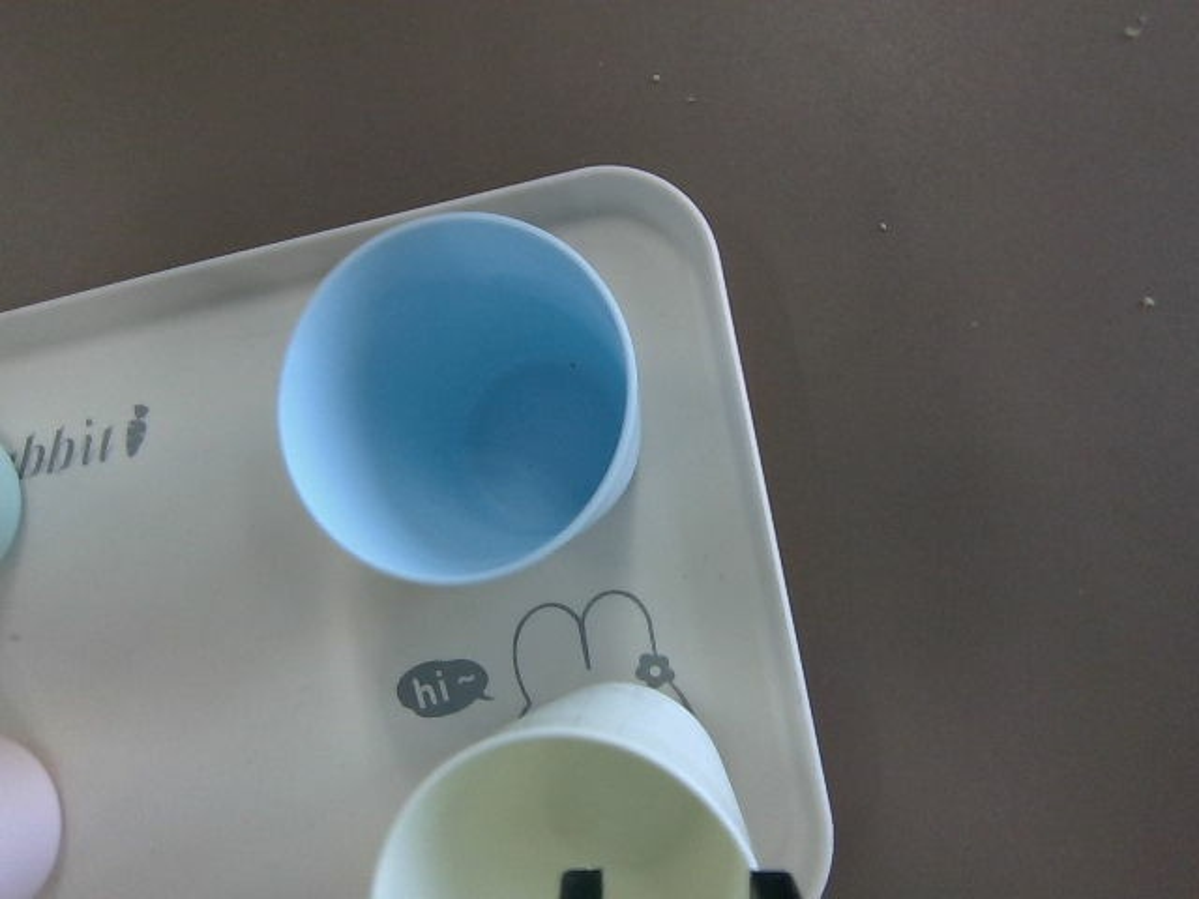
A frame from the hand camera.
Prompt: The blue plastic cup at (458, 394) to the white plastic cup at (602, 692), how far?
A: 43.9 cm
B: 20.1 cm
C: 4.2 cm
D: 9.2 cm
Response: D

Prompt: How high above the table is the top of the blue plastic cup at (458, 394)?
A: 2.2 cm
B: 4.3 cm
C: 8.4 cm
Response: C

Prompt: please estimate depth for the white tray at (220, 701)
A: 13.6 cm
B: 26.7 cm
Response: B

